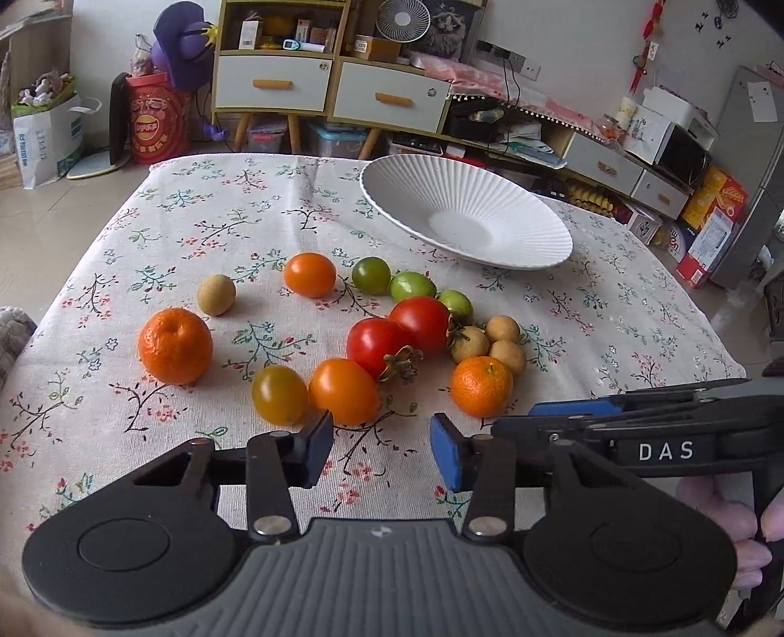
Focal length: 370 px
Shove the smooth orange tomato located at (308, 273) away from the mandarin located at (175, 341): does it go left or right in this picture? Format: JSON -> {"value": "right"}
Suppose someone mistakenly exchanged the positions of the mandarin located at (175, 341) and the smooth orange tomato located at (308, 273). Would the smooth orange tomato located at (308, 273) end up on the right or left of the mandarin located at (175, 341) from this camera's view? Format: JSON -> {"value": "left"}
